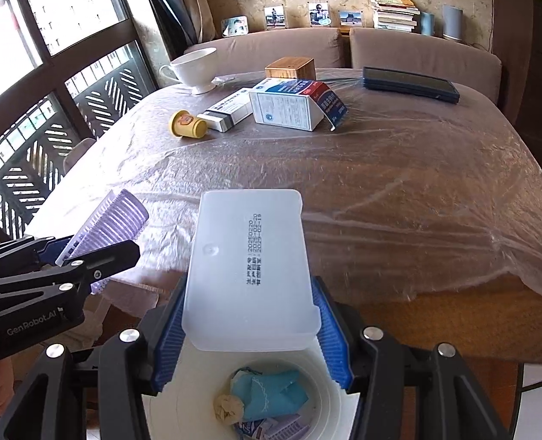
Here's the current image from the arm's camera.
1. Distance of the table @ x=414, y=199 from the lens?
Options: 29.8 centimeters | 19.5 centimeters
19.5 centimeters
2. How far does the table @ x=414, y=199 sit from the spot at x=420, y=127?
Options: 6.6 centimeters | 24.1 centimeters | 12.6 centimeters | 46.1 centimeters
12.6 centimeters
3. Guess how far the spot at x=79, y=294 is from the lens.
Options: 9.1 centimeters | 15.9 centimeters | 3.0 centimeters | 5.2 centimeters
9.1 centimeters
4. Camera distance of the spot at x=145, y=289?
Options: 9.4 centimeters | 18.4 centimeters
18.4 centimeters
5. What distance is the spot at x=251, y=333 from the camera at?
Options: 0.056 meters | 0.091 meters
0.091 meters
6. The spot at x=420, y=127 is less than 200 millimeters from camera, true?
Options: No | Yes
No
